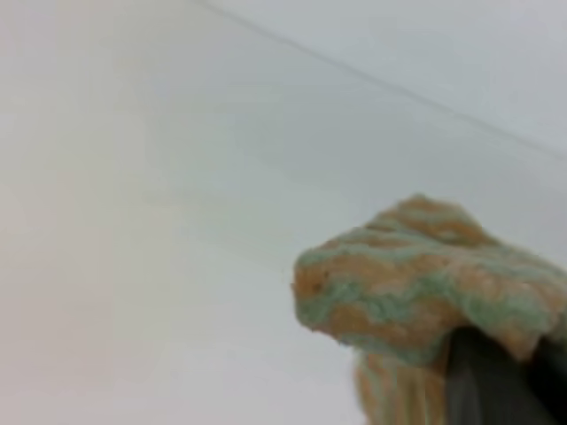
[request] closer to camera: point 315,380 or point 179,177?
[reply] Point 315,380.
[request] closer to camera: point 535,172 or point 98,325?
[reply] Point 98,325.
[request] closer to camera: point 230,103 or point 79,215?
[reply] Point 79,215.
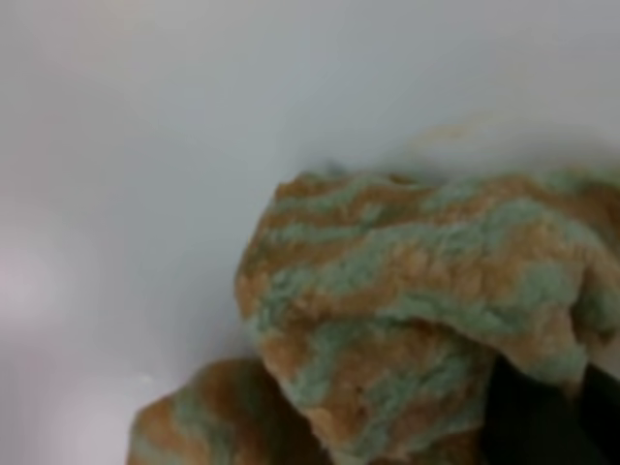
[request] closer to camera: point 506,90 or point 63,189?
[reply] Point 506,90.
